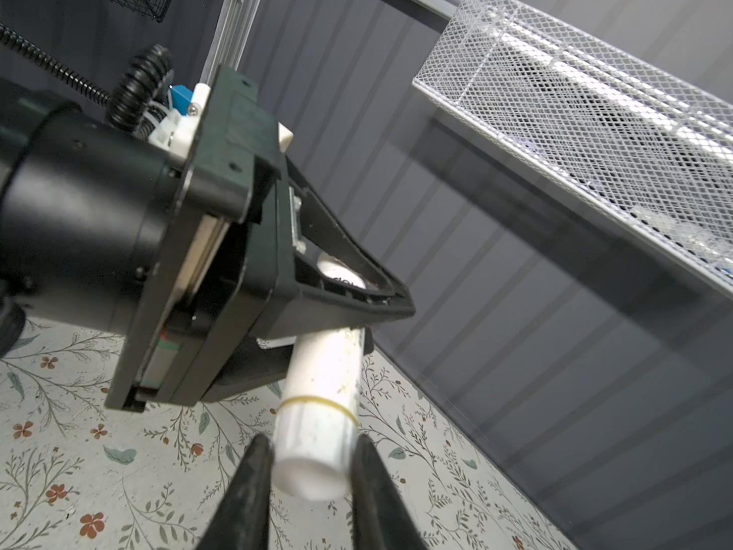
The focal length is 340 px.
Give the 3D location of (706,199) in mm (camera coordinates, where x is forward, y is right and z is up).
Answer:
(341, 286, 62)

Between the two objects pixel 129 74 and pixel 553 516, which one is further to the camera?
pixel 553 516

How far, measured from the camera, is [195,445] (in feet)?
1.043

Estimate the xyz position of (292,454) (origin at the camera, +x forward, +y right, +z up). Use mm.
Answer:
(90, -20, -44)

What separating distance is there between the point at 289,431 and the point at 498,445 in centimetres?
58.9

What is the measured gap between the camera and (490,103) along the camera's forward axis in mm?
388

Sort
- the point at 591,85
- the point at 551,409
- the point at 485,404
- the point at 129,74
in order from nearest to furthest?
the point at 129,74
the point at 591,85
the point at 551,409
the point at 485,404

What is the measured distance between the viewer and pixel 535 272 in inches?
20.52

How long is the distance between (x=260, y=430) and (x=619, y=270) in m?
0.474

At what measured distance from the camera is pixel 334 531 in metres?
0.347

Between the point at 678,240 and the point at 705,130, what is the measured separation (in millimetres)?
89

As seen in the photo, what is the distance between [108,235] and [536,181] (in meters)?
0.523

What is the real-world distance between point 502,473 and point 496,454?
0.035 metres

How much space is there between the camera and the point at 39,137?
0.220 feet

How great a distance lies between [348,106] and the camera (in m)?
0.584

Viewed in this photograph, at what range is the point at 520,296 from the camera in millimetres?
535

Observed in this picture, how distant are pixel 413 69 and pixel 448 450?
537mm

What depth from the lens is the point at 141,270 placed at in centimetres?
7.8

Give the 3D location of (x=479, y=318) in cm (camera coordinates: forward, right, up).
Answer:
(56.6, 16.8, -6.1)

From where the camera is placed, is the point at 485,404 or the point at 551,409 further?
the point at 485,404

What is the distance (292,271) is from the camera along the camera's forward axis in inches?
3.42

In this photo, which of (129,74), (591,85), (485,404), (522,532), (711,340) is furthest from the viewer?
(485,404)
